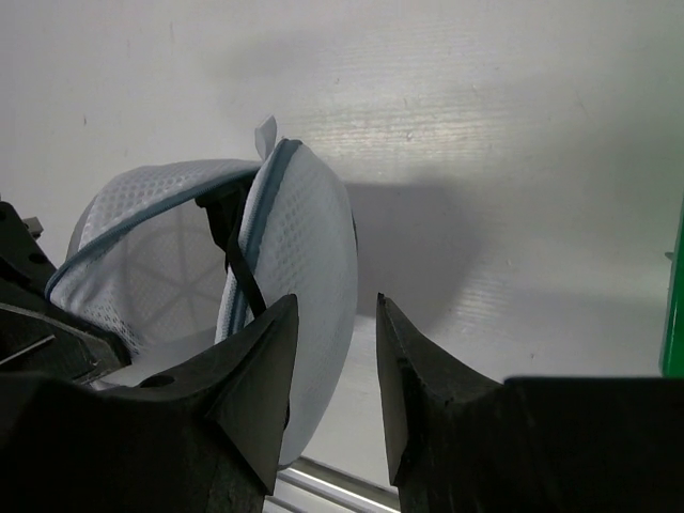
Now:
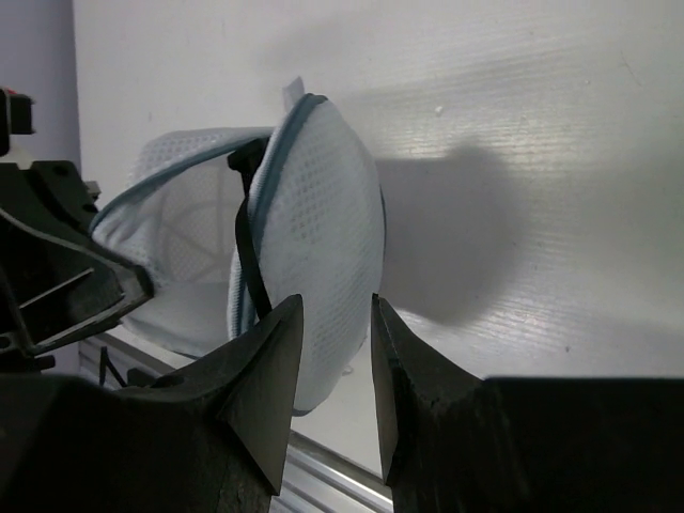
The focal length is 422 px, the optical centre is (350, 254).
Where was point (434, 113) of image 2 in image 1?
[405, 138]
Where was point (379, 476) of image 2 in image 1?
[359, 479]
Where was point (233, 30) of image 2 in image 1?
[184, 36]
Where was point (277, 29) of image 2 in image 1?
[235, 40]
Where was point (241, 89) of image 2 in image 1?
[196, 99]
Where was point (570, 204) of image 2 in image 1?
[533, 228]
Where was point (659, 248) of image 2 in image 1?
[610, 268]
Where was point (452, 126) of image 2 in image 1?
[422, 151]
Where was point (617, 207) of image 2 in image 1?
[574, 231]
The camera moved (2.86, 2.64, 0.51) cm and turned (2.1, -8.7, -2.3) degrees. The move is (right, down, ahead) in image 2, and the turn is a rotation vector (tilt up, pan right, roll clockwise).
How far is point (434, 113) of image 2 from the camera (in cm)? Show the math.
Same point in image 1: (405, 138)
Lens distortion: small
Without the rotation = (405, 138) rotated by (-2.1, 8.7, 2.3) degrees = (476, 155)
Shift in x = 476 - 434 = 42 px
Pixels from centre = 476 - 350 = 126 px
Depth = (focal length * move right - pixels from centre * move ahead) / shift = (422 * 2.86 - 126 * 0.51) / 42 = (1206.92 - 64.26) / 42 = 1142.66 / 42 = 27.2 cm
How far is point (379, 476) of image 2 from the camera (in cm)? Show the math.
Same point in image 1: (359, 479)
Lens distortion: small
Without the rotation = (359, 479) rotated by (-2.1, 8.7, 2.3) degrees = (415, 504)
Shift in x = 415 - 379 = 36 px
Pixels from centre = 415 - 350 = 65 px
Depth = (focal length * move right - pixels from centre * move ahead) / shift = (422 * 2.86 - 65 * 0.51) / 36 = (1206.92 - 33.15) / 36 = 1173.77 / 36 = 32.6 cm
